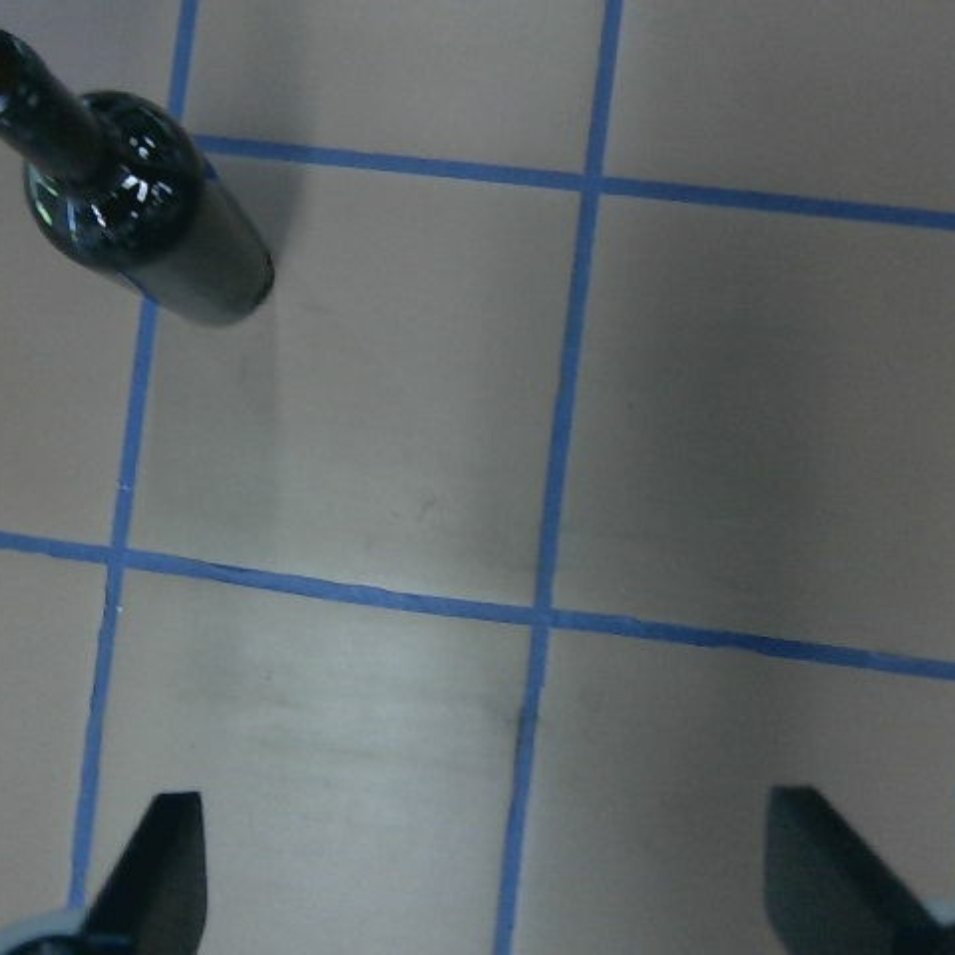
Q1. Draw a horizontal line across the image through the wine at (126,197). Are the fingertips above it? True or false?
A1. false

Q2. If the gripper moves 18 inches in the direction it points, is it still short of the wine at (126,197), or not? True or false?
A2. false

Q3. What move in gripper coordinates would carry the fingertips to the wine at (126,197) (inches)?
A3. left: 4.7 inches, then up: 5.7 inches, then forward: 8.1 inches

